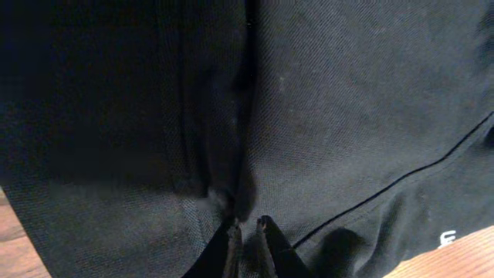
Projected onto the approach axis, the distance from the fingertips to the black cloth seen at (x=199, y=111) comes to 2.5 centimeters.
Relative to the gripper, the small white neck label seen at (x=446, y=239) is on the right.
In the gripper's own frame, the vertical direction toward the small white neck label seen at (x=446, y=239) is down.
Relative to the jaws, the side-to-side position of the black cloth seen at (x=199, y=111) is 1.9 centimeters to the left.
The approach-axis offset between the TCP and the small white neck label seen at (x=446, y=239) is 4.6 centimeters.
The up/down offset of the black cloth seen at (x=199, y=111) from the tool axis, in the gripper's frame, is 3.8 centimeters up.
